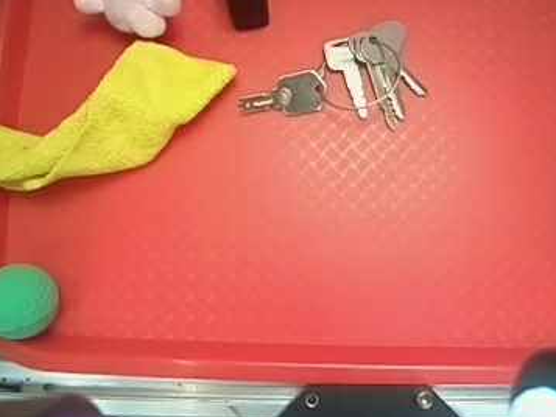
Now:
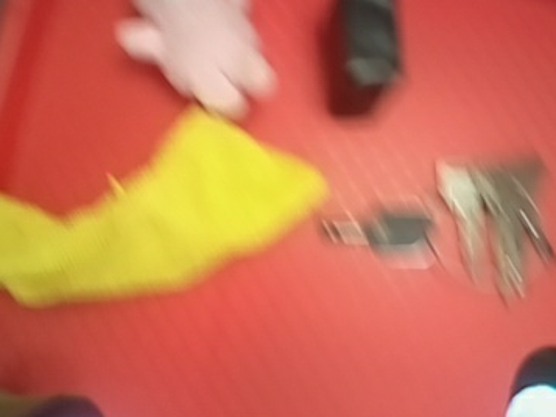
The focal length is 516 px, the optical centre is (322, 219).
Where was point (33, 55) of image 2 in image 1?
[21, 36]
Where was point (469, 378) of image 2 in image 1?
[376, 191]
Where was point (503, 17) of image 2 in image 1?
out of view
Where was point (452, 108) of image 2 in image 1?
[322, 2]
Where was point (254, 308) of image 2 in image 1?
[203, 171]
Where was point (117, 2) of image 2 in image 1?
out of view
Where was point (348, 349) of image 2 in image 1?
[278, 187]
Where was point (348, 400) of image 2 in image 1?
[285, 224]
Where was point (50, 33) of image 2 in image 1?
[30, 20]
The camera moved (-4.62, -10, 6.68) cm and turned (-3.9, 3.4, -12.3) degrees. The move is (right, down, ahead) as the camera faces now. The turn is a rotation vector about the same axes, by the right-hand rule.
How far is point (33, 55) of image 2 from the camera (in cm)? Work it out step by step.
Match in image 1: (21, 36)
Lens distortion: too large to triangulate
Depth ≈ 22.1 cm
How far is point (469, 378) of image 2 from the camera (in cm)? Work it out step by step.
Match in image 1: (376, 191)
Lens distortion: small
Corrected for the turn = (376, 191) rotated by (3.9, -3.4, 12.3) degrees = (354, 165)
Parallax in y = 165 - 378 = -213 px
Pixels from centre = 165 - 219 = -54 px
Depth = (focal length × move down - pixels from centre × move ahead) / parallax = (516 × (-10) - (-54) × 6.68) / (-213) = (-5160 - (-360.72)) / (-213) = -4799.28 / (-213) = 22.5 cm
